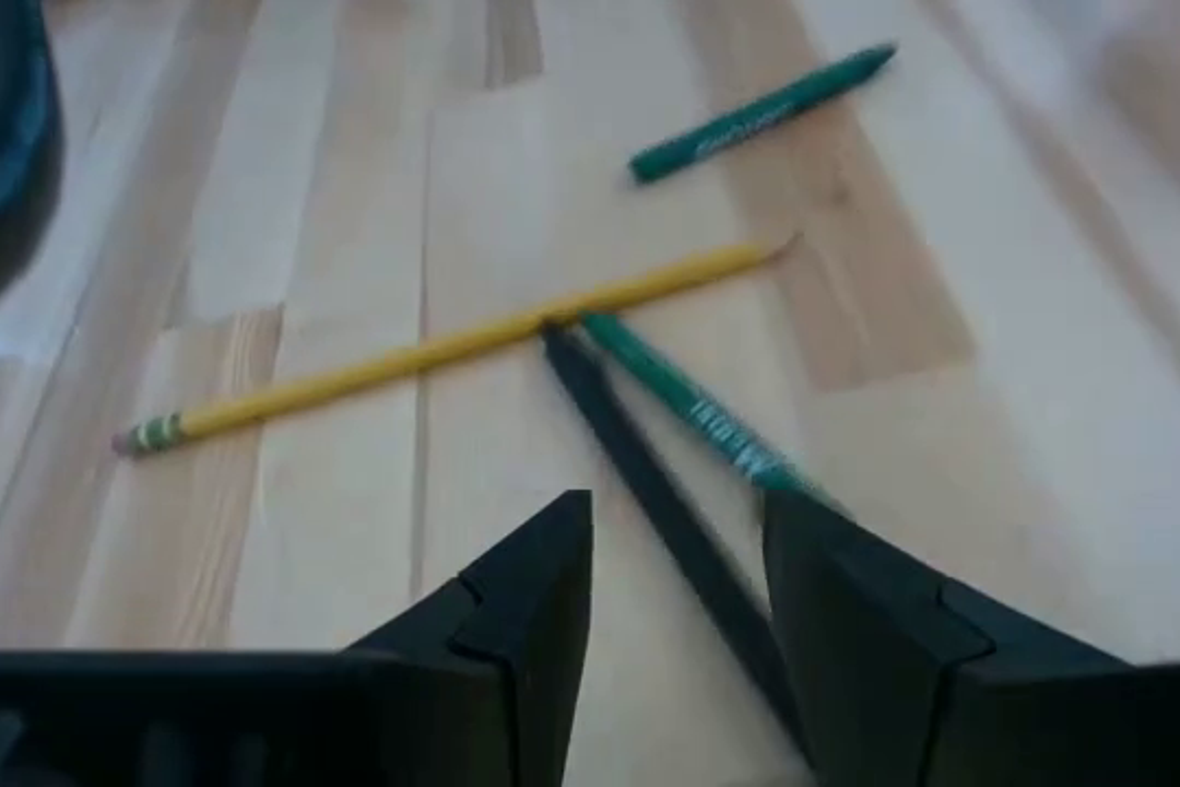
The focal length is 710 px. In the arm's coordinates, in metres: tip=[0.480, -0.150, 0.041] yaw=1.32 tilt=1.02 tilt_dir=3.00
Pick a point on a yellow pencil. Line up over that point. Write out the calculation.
Yellow pencil: at (459, 339)
Spot straight below the gripper: (705, 614)
Error right in the image ~ -0.059 m
Error up in the image ~ 0.078 m
Image right, in the arm's axes = (cos(yaw), sin(yaw)) = (cos(1.32), sin(1.32)) = (0.248, 0.969)
Image up, in the arm's axes = (-sin(yaw), cos(yaw)) = (-0.969, 0.248)
Move = error right * image right + error up * image up = -0.059 * (0.248, 0.969) + 0.078 * (-0.969, 0.248) = (-0.090, -0.038) m
New position = tip + move = (0.480, -0.150) + (-0.090, -0.038) = (0.390, -0.188) m
Distance to move = sqrt((-0.090)**2 + (-0.038)**2) = 0.098 m
Lined up to begin with (within 0.02 m)? 0.098 >= 0.02, so no
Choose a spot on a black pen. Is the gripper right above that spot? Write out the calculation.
Black pen: at (656, 503)
Spot straight below the gripper: (705, 614)
Error right in the image ~ -0.008 m
Error up in the image ~ 0.025 m
Image right, in the arm's axes = (cos(yaw), sin(yaw)) = (cos(1.32), sin(1.32)) = (0.248, 0.969)
Image up, in the arm's axes = (-sin(yaw), cos(yaw)) = (-0.969, 0.248)
Move = error right * image right + error up * image up = -0.008 * (0.248, 0.969) + 0.025 * (-0.969, 0.248) = (-0.026, -0.002) m
New position = tip + move = (0.480, -0.150) + (-0.026, -0.002) = (0.454, -0.152) m
Distance to move = sqrt((-0.026)**2 + (-0.002)**2) = 0.026 m
Lined up (within 0.02 m)? 0.026 >= 0.02, so no
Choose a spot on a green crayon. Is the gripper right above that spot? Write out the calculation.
Green crayon: at (691, 405)
Spot straight below the gripper: (705, 614)
Error right in the image ~ 0.001 m
Error up in the image ~ 0.048 m
Image right, in the arm's axes = (cos(yaw), sin(yaw)) = (cos(1.32), sin(1.32)) = (0.248, 0.969)
Image up, in the arm's axes = (-sin(yaw), cos(yaw)) = (-0.969, 0.248)
Move = error right * image right + error up * image up = 0.001 * (0.248, 0.969) + 0.048 * (-0.969, 0.248) = (-0.046, 0.013) m
New position = tip + move = (0.480, -0.150) + (-0.046, 0.013) = (0.434, -0.137) m
Distance to move = sqrt((-0.046)**2 + 0.013**2) = 0.048 m
Lined up (within 0.02 m)? 0.048 >= 0.02, so no
